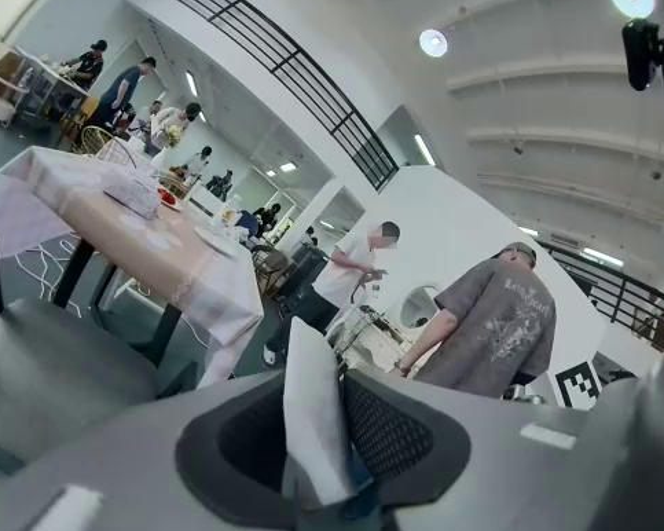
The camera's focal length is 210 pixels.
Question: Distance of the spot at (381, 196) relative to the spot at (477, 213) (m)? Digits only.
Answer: 2.02

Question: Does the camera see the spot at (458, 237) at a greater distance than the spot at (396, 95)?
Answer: no

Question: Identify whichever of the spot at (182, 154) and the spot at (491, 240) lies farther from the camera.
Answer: spot at (182, 154)

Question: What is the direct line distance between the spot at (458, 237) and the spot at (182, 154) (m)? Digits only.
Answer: 5.89

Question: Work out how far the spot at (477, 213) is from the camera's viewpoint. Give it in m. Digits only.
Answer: 2.49

